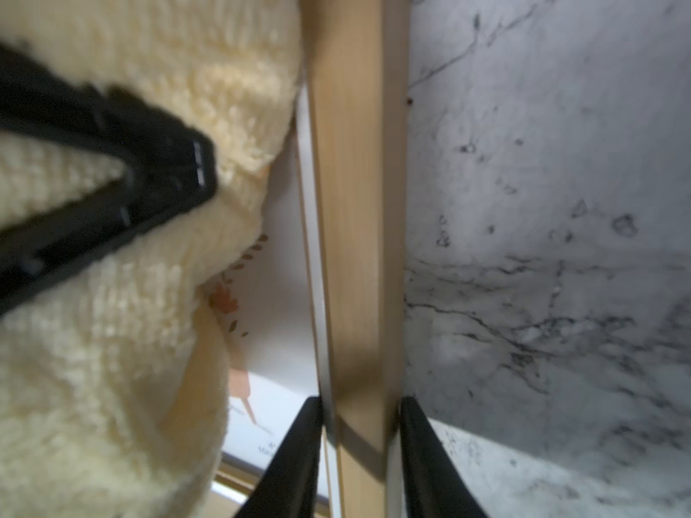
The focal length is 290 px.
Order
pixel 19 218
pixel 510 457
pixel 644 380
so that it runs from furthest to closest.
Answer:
pixel 510 457
pixel 644 380
pixel 19 218

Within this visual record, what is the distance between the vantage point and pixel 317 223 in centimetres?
7.0

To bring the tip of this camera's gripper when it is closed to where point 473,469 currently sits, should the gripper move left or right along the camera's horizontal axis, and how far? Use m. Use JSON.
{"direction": "right", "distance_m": 0.039}

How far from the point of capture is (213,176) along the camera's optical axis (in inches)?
2.53

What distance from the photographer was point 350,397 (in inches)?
3.35

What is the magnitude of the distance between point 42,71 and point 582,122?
0.096 m

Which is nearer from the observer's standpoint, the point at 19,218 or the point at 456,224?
the point at 19,218

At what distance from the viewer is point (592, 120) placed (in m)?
0.057

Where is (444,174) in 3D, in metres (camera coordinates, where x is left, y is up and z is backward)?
(-0.026, 0.020, -0.073)

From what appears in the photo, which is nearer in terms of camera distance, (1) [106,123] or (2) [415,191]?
(1) [106,123]

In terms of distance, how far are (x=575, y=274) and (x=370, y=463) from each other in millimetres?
77

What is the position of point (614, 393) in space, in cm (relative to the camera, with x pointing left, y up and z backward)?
(-7.2, -3.3, -7.3)

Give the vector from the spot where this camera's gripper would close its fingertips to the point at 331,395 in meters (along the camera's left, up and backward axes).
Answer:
(0.010, 0.010, 0.007)

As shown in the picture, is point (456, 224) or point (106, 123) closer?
point (106, 123)

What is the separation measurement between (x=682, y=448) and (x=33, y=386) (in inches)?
5.78

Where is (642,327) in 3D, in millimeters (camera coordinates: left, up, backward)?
(-72, -15, -66)

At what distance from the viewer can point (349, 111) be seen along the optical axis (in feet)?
0.193

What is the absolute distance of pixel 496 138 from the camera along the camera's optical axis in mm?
66

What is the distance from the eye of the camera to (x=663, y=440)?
7.2 cm

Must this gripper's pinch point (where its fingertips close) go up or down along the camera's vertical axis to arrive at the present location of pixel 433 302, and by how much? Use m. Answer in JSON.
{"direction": "up", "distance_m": 0.037}

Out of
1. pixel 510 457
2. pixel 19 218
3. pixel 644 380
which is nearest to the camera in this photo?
pixel 19 218

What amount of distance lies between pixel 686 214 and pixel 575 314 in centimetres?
2.9

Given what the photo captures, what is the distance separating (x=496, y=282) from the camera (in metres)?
0.077

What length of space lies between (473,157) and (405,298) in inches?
1.66

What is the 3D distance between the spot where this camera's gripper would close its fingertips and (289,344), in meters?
0.038

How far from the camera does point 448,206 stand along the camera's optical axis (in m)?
0.075

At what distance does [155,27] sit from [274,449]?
15.7 cm
